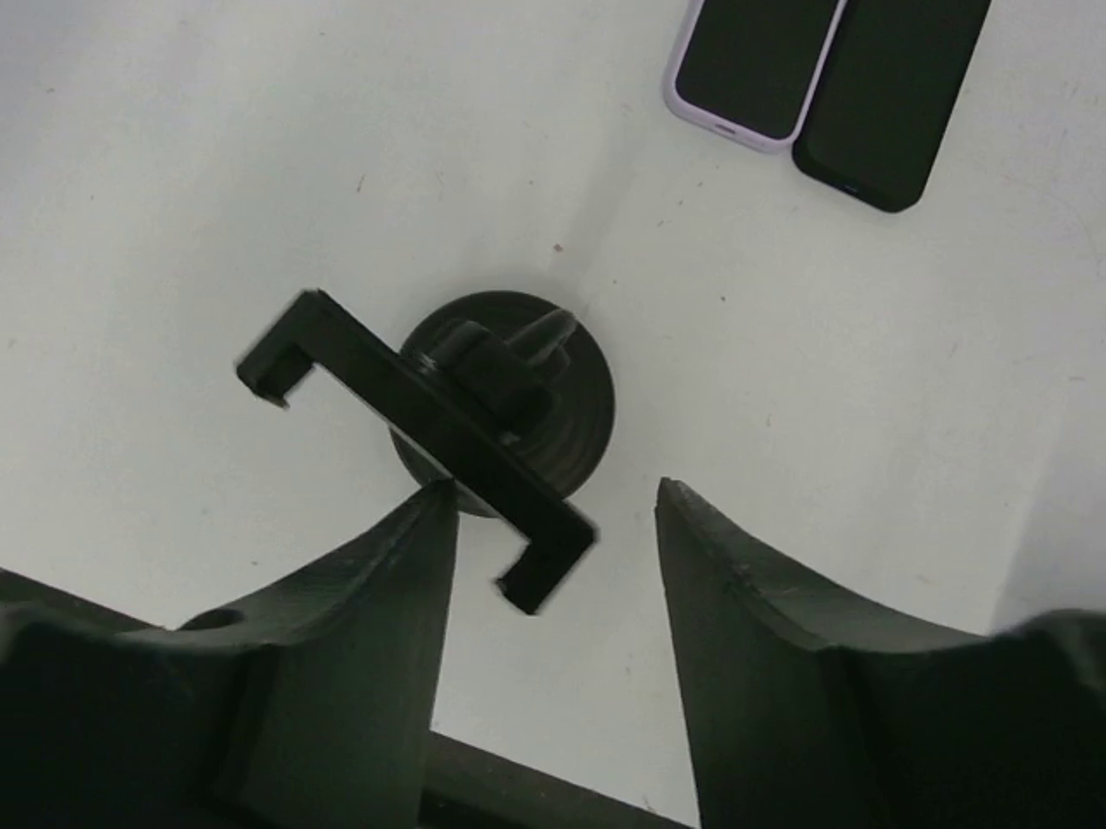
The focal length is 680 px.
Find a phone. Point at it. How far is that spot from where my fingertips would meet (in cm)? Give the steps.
Where the fingertips would meet: at (555, 496), depth ~ 14.9 cm
Phone: at (901, 56), depth ~ 37.1 cm
Ahead = object depth - fingertip depth = 37.1 - 14.9 = 22.2 cm
Right of the fingertips ~ 19.0 cm
Down from the fingertips ~ -21.9 cm
Total distance = sqrt(ahead**2 + right**2 + down**2) = sqrt(22.2**2 + 19.0**2 + (-21.9)**2) = 36.5 cm
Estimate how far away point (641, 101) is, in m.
0.361
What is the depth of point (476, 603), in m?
0.335
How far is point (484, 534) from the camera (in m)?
0.337
